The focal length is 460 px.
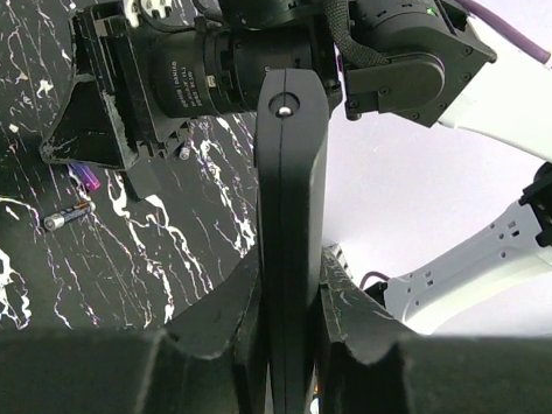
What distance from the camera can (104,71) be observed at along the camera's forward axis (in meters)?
0.275

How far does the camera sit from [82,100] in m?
0.300

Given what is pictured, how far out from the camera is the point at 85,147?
0.320m

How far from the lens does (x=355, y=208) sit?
2.793 ft

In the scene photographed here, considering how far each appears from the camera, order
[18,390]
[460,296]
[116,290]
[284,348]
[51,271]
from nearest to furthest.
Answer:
[18,390] < [284,348] < [51,271] < [116,290] < [460,296]

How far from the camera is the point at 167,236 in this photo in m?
0.436

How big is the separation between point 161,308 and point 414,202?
554 millimetres

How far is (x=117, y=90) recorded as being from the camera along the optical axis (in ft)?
0.934

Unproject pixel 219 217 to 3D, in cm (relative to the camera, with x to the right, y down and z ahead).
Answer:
(-6.4, 1.2, 53.3)

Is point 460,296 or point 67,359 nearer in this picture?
point 67,359

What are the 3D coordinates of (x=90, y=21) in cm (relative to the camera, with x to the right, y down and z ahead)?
(-10.6, -10.6, 26.1)

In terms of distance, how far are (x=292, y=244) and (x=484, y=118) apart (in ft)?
0.811

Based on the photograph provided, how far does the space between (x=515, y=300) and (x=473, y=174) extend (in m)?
0.248

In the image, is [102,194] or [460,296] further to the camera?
[460,296]

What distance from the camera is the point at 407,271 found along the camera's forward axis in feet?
2.808

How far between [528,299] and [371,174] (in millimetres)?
361

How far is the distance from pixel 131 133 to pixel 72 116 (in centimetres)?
4.3

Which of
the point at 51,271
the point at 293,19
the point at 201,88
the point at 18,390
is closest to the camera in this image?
the point at 18,390

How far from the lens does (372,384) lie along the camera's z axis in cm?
4.6

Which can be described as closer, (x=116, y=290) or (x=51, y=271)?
(x=51, y=271)

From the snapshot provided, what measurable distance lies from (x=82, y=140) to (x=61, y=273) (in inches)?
3.65

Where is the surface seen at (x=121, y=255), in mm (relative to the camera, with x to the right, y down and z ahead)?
(-125, 40, 375)

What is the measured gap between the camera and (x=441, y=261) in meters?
0.485
